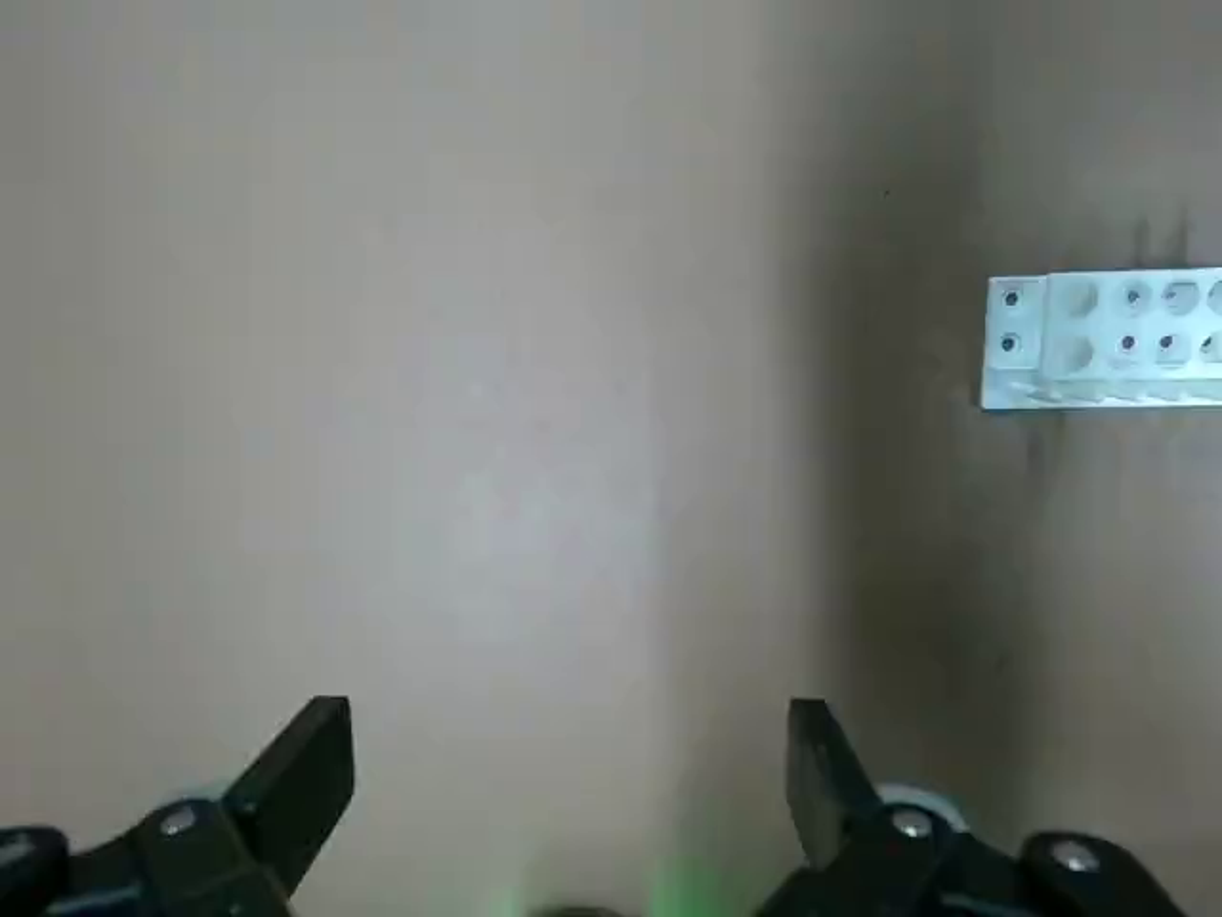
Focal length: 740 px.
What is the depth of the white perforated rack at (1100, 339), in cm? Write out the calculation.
Actual size ≈ 9.8 cm
Edges: (1100, 271), (1102, 405)
Size in pixels = √((1102 - 1100)² + (405 - 271)²) = 134 px
Depth = focal length × actual size / size in pixels = 740 × 9.8 / 134 = 54.1 cm
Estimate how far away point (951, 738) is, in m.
0.64
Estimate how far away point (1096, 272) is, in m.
0.53
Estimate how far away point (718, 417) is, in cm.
59.3
